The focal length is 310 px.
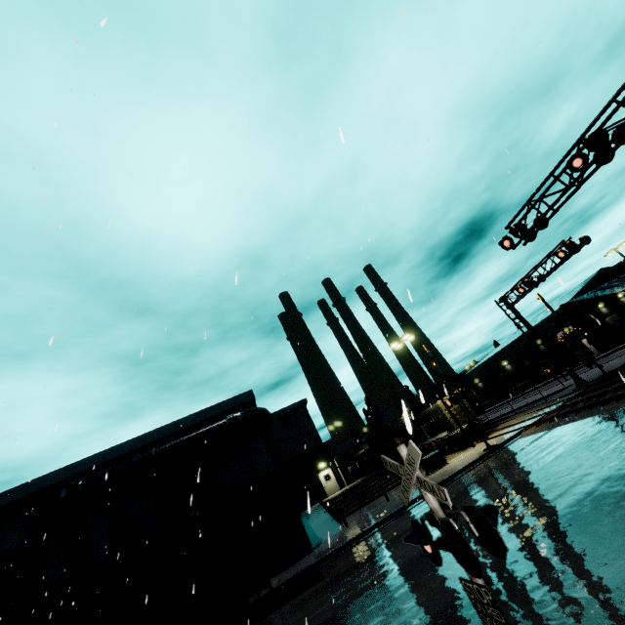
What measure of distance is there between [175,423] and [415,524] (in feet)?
70.8

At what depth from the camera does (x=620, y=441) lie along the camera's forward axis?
33.1ft

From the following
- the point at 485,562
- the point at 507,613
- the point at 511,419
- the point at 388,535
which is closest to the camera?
the point at 507,613

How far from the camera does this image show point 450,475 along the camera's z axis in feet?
59.4

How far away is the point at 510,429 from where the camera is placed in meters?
22.9

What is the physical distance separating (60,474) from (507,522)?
23.6 m

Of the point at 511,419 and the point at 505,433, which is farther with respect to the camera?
the point at 511,419

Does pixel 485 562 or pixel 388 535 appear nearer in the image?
pixel 485 562

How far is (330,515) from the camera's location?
75.8 feet

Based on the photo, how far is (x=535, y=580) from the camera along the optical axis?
5.82m

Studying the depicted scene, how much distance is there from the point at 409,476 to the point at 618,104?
14464 millimetres

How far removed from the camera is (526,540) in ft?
24.1

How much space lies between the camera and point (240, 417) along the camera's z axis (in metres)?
21.4

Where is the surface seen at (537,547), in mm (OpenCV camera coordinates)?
(4924, 5138, 6836)

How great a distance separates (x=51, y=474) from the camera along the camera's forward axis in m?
19.0

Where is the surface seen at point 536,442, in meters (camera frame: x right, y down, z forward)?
(11.45, 6.66, 15.97)

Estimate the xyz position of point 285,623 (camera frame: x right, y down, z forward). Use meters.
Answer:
(-0.90, 10.44, 10.48)

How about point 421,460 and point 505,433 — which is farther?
point 421,460

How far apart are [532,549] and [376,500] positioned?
20270mm

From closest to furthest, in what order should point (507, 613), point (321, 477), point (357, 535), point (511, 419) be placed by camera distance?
point (507, 613) < point (357, 535) < point (511, 419) < point (321, 477)

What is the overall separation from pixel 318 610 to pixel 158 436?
1509 centimetres

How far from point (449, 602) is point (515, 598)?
5.15ft

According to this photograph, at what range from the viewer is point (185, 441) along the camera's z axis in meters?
20.2
